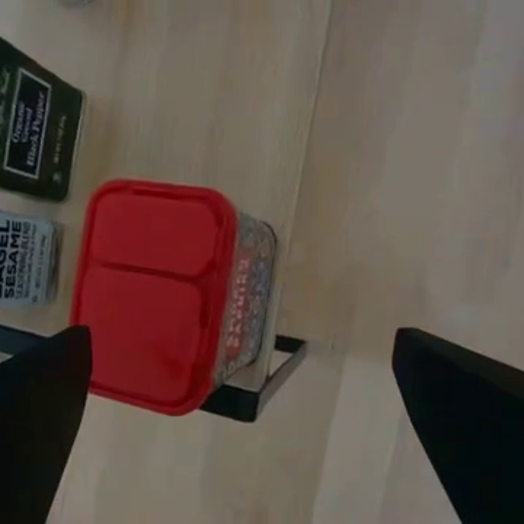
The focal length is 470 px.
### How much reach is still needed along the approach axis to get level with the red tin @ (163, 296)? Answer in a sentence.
The gripper's remaining advance to be level with the red tin @ (163, 296) is 2.6 centimeters.

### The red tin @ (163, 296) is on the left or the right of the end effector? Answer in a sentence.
Relative to the end effector, the red tin @ (163, 296) falls on the left.

